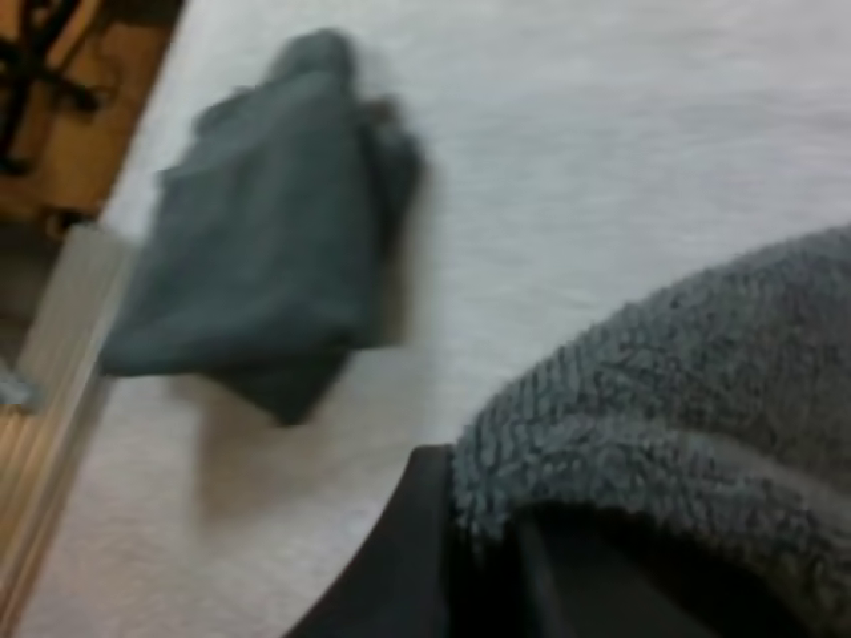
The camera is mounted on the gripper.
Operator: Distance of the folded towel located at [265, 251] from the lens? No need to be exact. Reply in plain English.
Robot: Relative to the camera, the folded towel located at [265, 251] sits at a depth of 33 cm.
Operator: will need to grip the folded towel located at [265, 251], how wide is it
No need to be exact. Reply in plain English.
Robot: For the folded towel located at [265, 251], the width is 12 cm.
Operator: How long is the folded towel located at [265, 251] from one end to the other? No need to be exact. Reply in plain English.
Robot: Lengthwise, the folded towel located at [265, 251] comes in at around 17 cm.
